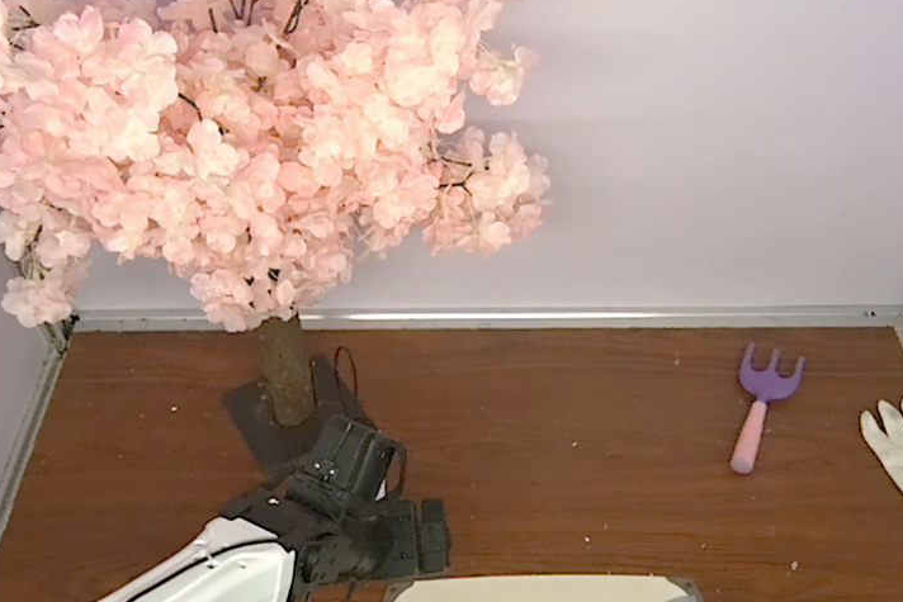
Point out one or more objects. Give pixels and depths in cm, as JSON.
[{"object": "pink artificial blossom tree", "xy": [242, 115], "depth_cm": 73.6}, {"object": "dark metal tree base plate", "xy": [279, 446], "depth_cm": 110.6}, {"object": "purple pink garden fork", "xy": [771, 383], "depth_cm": 115.1}]
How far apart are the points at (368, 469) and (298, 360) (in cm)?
34.6
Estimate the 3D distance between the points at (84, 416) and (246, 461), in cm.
22.6
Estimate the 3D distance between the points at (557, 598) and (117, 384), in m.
0.637
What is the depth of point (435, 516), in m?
0.829
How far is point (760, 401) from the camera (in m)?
1.125
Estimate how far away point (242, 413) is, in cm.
114.5
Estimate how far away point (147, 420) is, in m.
1.145
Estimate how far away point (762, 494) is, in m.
1.052
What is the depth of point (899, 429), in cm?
111.5
